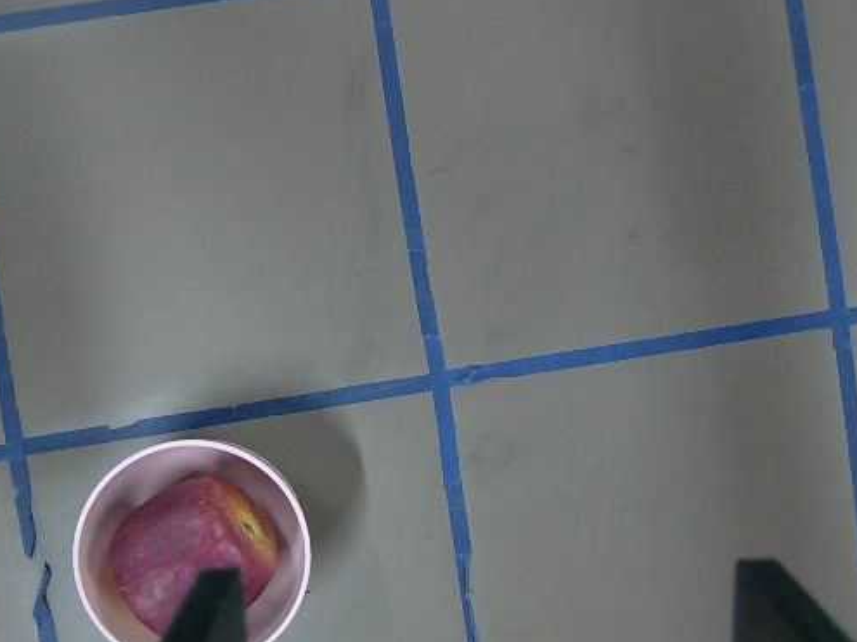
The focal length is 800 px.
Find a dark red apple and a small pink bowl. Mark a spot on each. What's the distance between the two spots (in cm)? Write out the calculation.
Dark red apple: pixel (199, 525), depth ≈ 42.2 cm
Small pink bowl: pixel (146, 473), depth ≈ 44.6 cm
Difference in the image plane ≈ 4.3 cm
Depth difference = 44.6 − 42.2 = 2.4 cm
Distance = √(difference in the image plane² + depth difference²) = √(4.3² + 2.4²) = 4.9 cm
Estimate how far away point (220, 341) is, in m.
0.459
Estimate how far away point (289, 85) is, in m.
0.454
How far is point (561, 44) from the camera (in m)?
0.457
